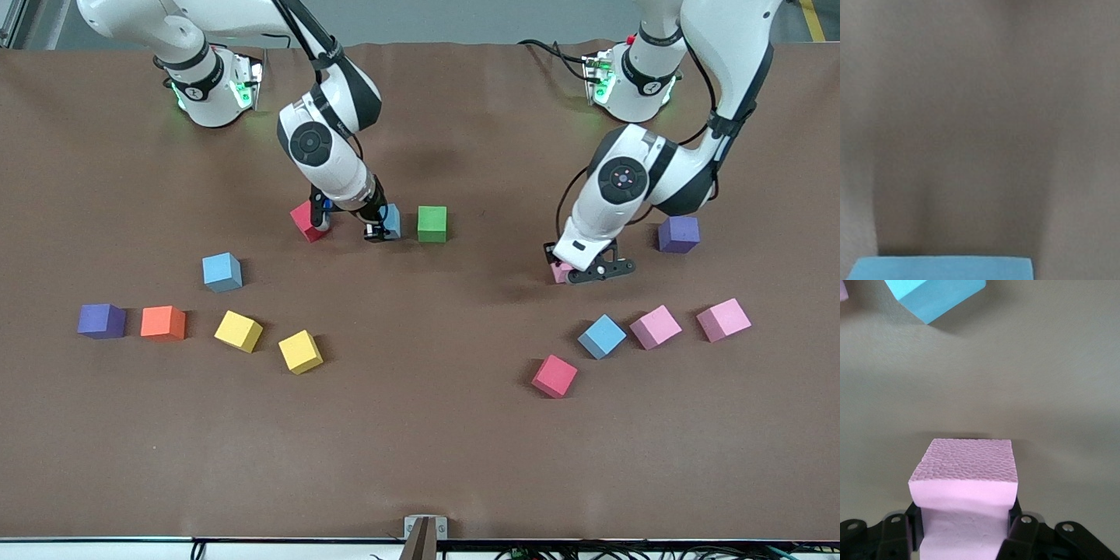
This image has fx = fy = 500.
Question: Pixel (959, 212) closer than 10 cm to the lens?
Answer: No

Question: Say the depth of pixel (1105, 78). Use centimetres.
Answer: Approximately 17.8 cm.

Question: From the camera's point of view, is pixel (860, 100) more than 30 cm away?
Answer: No

Question: Where along the depth axis is pixel (845, 181), counting from the camera, in centimetres?
Answer: About 17.9 cm.

Question: depth from camera for pixel (876, 158)
Use centimetres.
Answer: I'd estimate 17.8 cm.

Question: Give me the depth of pixel (1008, 3). Use centimetres.
Answer: Estimated at 16.9 cm.

